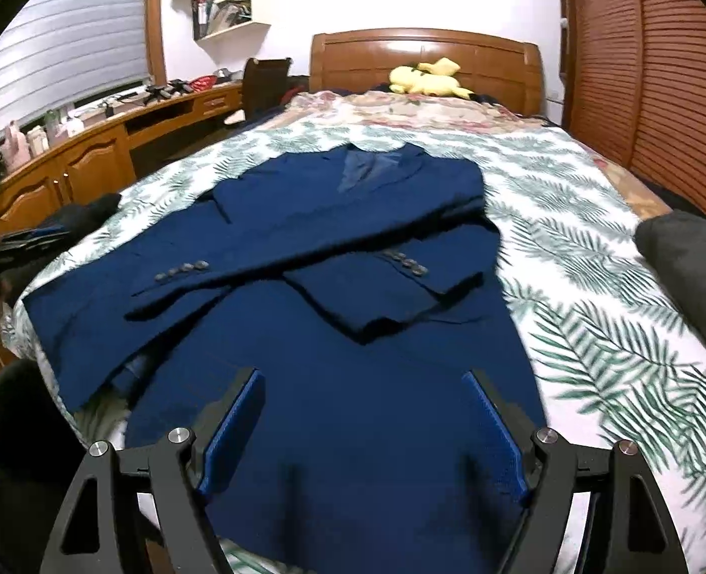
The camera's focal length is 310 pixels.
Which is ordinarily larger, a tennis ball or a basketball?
A basketball is ordinarily larger than a tennis ball.
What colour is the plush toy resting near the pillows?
The plush toy is yellow.
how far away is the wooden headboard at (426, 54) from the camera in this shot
Around 1.431 m.
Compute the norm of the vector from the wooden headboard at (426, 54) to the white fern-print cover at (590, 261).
Close to 1.818 m.
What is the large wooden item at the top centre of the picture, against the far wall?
It is the headboard of a bed.
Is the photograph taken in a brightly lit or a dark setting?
The photograph is taken in a brightly lit setting.
